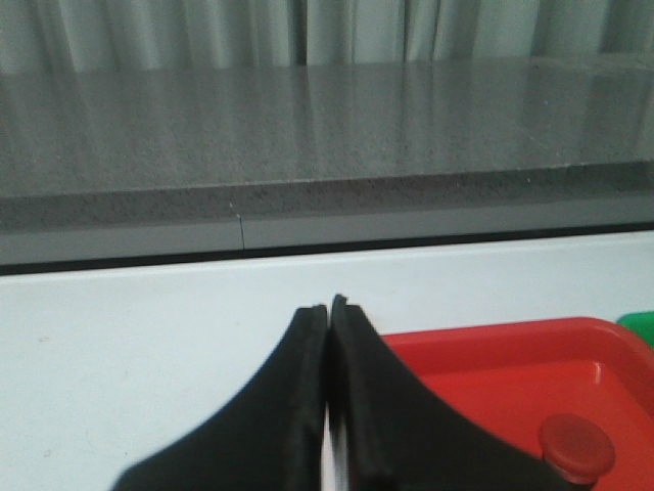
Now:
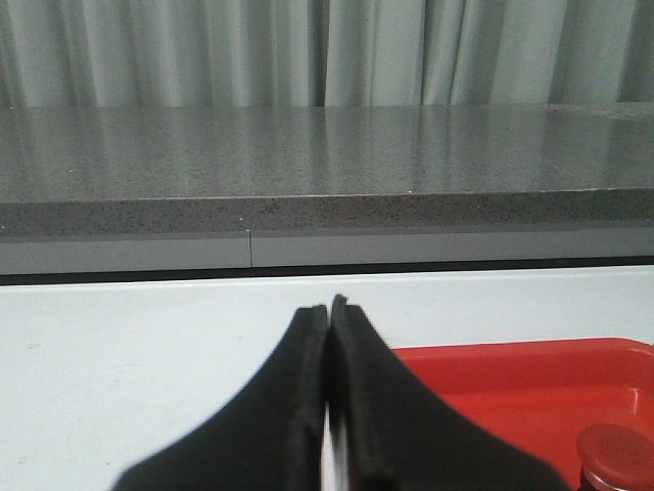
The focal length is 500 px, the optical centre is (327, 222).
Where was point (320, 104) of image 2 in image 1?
[302, 63]
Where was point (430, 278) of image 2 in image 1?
[414, 254]
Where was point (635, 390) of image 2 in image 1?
[597, 364]
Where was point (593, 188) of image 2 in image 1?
[566, 164]
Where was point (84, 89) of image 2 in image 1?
[58, 54]
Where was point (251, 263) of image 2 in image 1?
[243, 245]
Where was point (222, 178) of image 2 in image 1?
[209, 161]
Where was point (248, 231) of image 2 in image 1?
[239, 216]
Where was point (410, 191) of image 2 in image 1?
[393, 173]
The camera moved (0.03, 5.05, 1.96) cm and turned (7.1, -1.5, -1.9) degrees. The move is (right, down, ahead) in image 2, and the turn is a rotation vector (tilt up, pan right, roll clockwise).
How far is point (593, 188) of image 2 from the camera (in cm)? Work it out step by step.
In image 1: (566, 164)
Lens distortion: small
Corrected for the turn = (566, 164) rotated by (-7.1, 1.5, 1.9) degrees = (582, 234)
Disparity in y = 234 - 188 = 46 px
Pixels from centre = 234 - 222 = 12 px
Depth = (focal length * move down - pixels from centre * move ahead) / disparity = (500 * 5.05 - 12 * 1.96) / 46 = (2525 - 23.52) / 46 = 2501.48 / 46 = 54.4 cm
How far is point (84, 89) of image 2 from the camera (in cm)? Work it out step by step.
In image 1: (58, 54)
Lens distortion: small
Corrected for the turn = (58, 54) rotated by (-7.1, 1.5, 1.9) degrees = (88, 114)
Disparity in y = 114 - 89 = 25 px
Pixels from centre = 114 - 222 = -108 px
Depth = (focal length * move down - pixels from centre * move ahead) / disparity = (500 * 5.05 - (-108) * 1.96) / 25 = (2525 - (-211.68)) / 25 = 2736.68 / 25 = 109.5 cm
